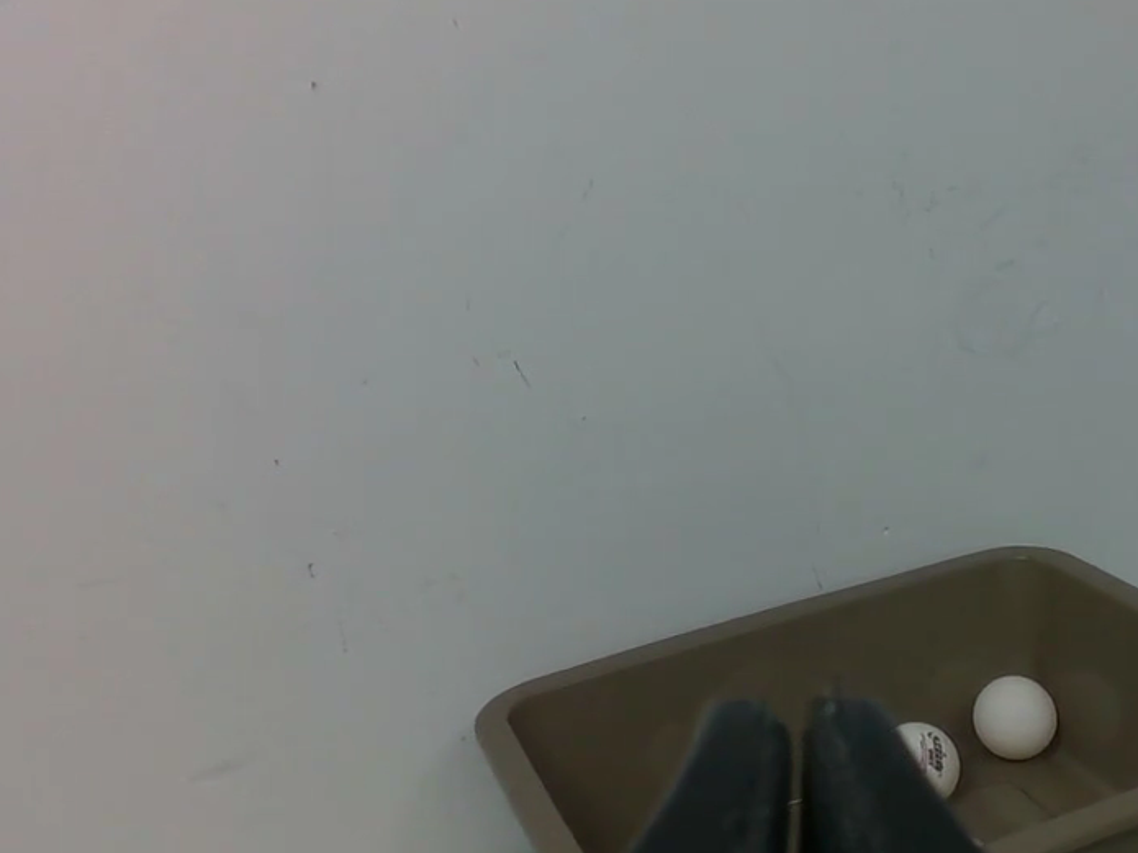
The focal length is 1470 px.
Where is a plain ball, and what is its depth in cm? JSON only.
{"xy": [1014, 709], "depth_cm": 71.6}
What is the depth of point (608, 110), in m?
0.627
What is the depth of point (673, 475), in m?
0.686
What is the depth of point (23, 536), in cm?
57.5
